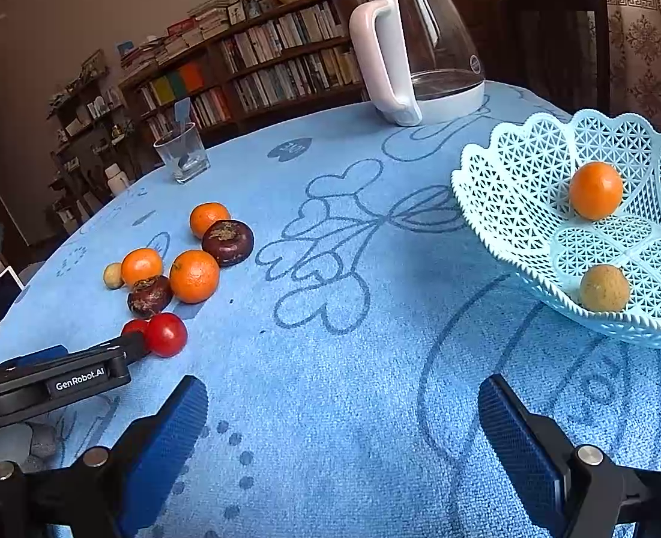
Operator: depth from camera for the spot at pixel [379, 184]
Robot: 313mm.
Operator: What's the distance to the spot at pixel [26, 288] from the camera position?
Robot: 413mm.
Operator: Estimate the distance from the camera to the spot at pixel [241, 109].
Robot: 2020mm.
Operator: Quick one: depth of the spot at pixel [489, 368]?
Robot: 151mm.
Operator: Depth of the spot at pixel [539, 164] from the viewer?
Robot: 224mm.
